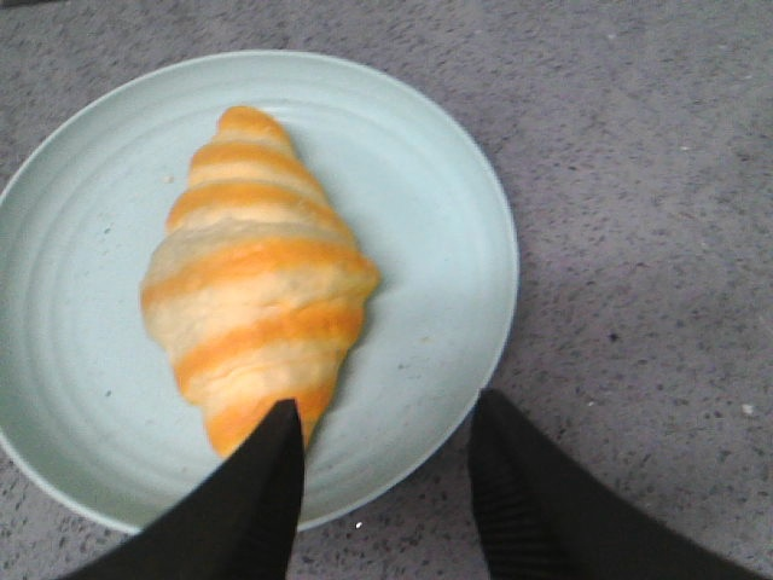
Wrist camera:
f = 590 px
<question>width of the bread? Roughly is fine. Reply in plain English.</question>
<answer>Probably around 8 cm.</answer>
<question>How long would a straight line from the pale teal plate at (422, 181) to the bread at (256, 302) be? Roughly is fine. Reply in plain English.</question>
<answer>Estimated: 10 cm.</answer>
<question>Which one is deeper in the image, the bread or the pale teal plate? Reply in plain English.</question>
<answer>The pale teal plate is the farther one.</answer>
